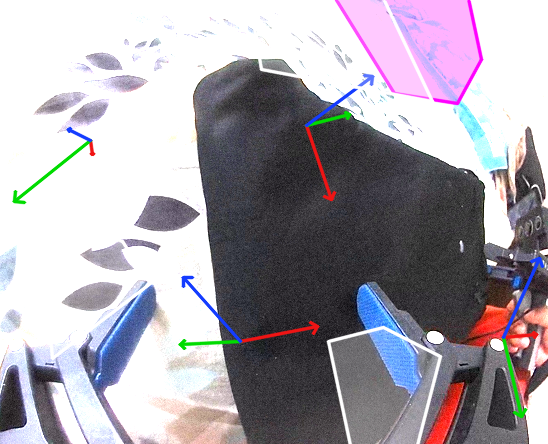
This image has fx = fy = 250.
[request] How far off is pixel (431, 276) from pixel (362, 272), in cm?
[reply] 7.3 centimetres
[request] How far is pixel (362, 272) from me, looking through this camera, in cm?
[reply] 14.3 centimetres
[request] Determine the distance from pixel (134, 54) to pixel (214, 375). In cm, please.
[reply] 22.1 centimetres
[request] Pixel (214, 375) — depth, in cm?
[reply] 10.8 centimetres
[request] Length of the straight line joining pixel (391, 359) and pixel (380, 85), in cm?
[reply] 38.3 centimetres
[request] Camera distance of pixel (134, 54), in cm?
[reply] 14.0 centimetres
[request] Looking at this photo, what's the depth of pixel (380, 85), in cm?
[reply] 32.9 centimetres
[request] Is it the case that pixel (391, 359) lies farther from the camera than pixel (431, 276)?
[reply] No
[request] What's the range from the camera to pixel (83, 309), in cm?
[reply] 8.7 centimetres
